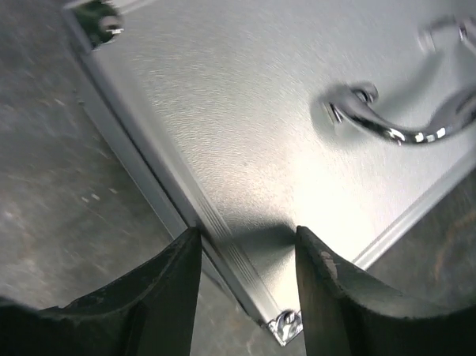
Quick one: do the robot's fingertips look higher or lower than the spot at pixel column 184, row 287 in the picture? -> In the picture, the robot's fingertips appear higher than the spot at pixel column 184, row 287.
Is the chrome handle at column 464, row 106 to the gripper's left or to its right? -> Looks like right.
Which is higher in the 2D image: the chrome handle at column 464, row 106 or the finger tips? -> In the 2D image, the chrome handle at column 464, row 106 appears higher than the finger tips.
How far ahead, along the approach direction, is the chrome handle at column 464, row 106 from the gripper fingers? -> 0.055 m from the fingertips.
